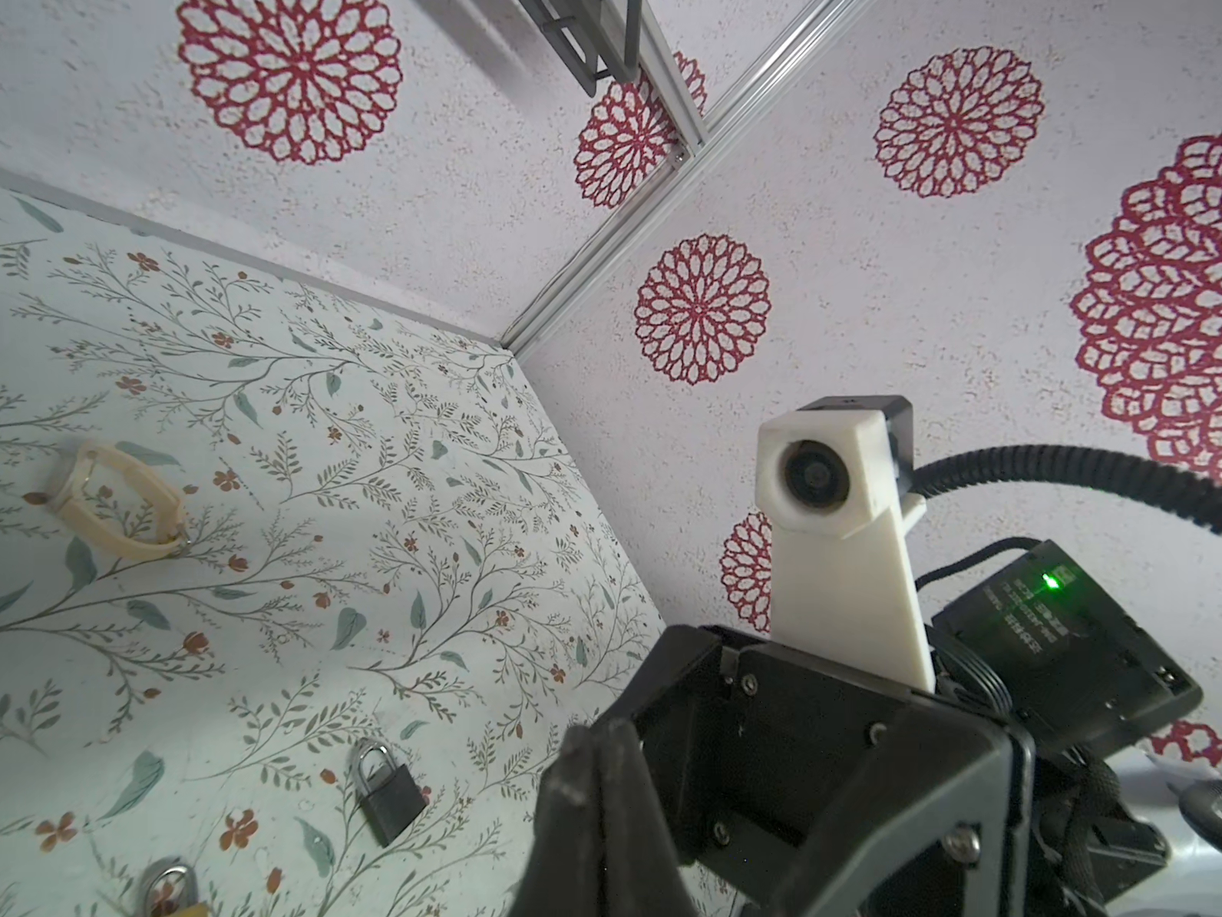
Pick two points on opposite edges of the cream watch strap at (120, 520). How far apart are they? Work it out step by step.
Physical size ≈ 5.0 cm
Opposite edges: (106, 550), (148, 467)
Size in pixels = √((148 − 106)² + (550 − 467)²) = 93 px
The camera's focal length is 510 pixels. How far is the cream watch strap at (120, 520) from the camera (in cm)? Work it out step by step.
Depth = focal length × physical size ÷ size in pixels = 510 × 5.0 ÷ 93 = 27.4 cm
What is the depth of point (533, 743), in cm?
42.7
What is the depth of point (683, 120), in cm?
67.8
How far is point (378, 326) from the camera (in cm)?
60.7
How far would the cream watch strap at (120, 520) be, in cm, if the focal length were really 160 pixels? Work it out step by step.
Depth = focal length × physical size ÷ size in pixels = 160 × 5.0 ÷ 93 = 8.6 cm
